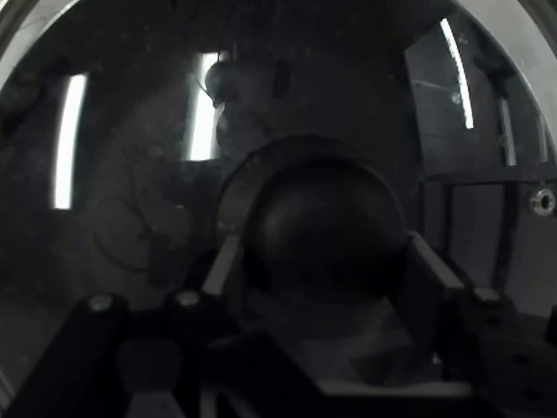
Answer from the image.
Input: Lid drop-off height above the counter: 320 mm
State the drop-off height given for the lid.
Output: The lid's drop-off height is 320 mm above the counter.
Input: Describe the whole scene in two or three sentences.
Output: A dark, glossy round surface with a pale rim fills most of the view, with a rounded black object in the middle. Bright strips of light are reflected in the surface, and dark gripper parts reach in from the bottom.
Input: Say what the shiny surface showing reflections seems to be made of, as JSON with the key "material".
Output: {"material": "glass"}
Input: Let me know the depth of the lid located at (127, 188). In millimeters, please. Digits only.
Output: 205
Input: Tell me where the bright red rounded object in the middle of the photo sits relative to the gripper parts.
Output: It's black, not red; just above them.
